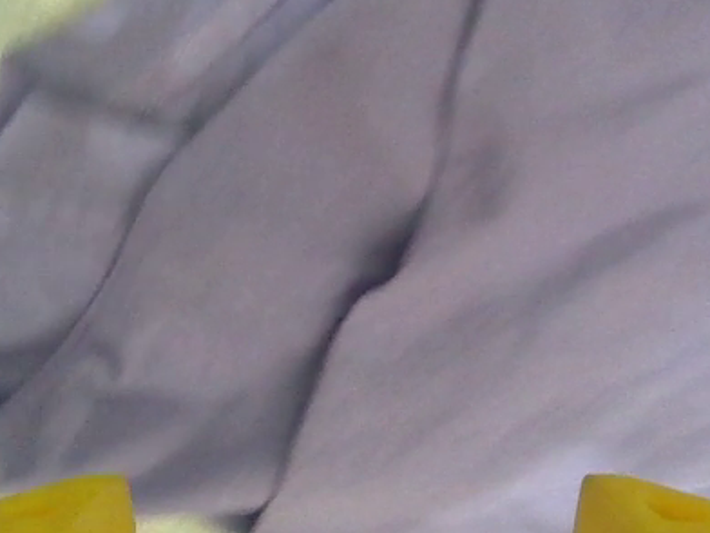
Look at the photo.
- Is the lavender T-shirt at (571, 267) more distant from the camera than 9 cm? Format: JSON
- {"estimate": true}
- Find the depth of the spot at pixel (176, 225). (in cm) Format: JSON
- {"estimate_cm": 15.2}
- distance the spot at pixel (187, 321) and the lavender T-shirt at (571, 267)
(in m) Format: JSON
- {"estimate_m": 0.095}
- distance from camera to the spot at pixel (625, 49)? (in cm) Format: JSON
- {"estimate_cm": 16.7}
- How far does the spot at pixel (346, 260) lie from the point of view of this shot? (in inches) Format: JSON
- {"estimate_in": 6.4}
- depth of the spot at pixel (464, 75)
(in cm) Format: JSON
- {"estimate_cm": 15.9}
